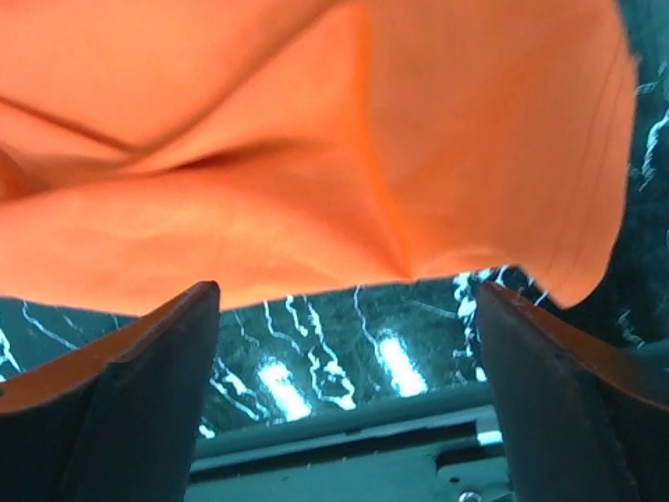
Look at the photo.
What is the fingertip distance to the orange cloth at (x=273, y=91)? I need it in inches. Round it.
4 inches
